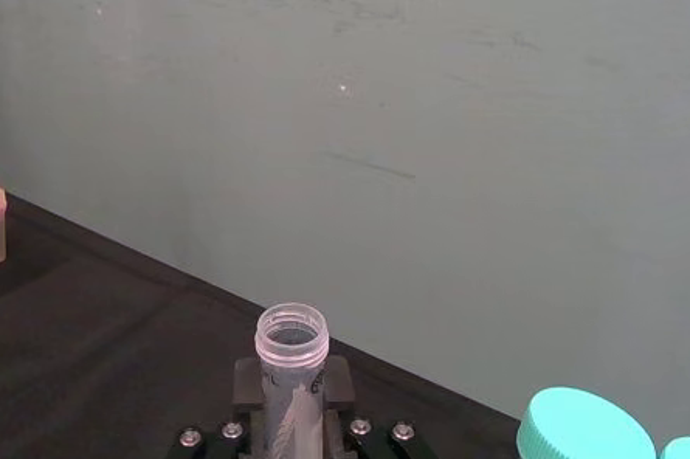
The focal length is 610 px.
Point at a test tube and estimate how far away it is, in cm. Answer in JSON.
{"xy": [292, 332], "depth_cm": 15.3}
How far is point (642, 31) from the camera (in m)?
0.558
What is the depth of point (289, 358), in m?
0.145
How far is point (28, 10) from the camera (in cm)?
94.6
